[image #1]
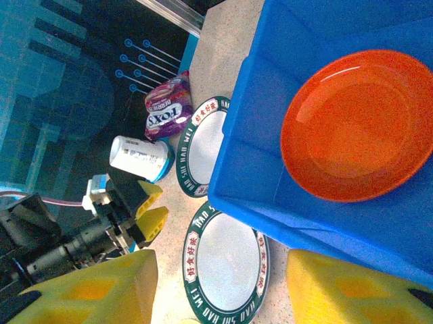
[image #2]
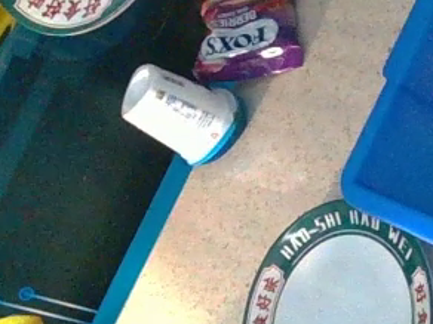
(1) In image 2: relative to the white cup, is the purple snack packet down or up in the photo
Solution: up
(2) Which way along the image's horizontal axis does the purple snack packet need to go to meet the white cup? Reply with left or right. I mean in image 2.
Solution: left
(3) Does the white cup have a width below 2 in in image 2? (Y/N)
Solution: N.
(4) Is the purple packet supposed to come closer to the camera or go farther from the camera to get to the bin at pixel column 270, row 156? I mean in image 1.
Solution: closer
